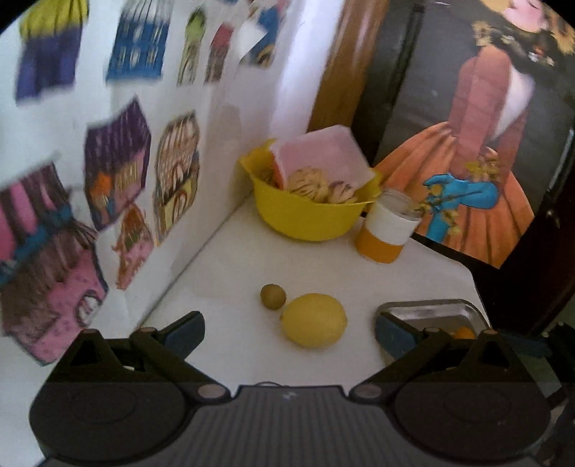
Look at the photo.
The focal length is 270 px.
<question>Suppose the orange-and-white jar gets nudged to the right in the picture; would it end up more centred?</question>
<answer>no</answer>
<question>If fog creeps into the image from the top edge, which of the yellow lemon or the orange-and-white jar is swallowed first?</question>
<answer>the orange-and-white jar</answer>
<question>To get the orange-and-white jar out of the picture by the longest sideways route, do I slide it right or left?</question>
<answer>left</answer>
